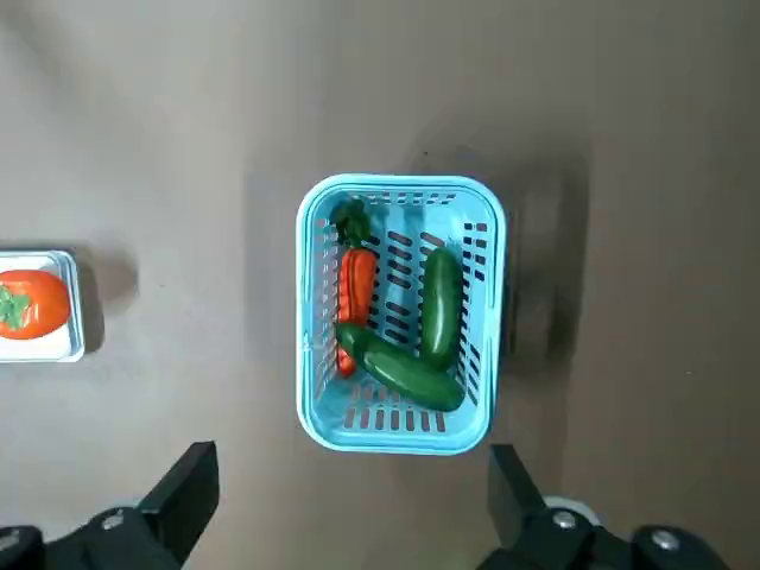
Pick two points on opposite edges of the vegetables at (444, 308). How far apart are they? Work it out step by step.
Actual size ≈ 4.7 cm
Edges: (422, 308), (461, 309)
Size in the image = sqrt((461 - 422)^2 + (309 - 308)^2) = 39 px
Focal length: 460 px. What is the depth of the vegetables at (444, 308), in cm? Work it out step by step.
Depth = focal length * actual size / size in the image = 460 * 4.7 / 39 = 55.4 cm
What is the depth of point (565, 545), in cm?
8.8
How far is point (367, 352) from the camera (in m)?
0.53
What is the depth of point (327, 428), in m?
0.48
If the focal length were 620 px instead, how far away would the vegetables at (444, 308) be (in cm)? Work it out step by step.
Depth = focal length * actual size / size in the image = 620 * 4.7 / 39 = 74.7 cm
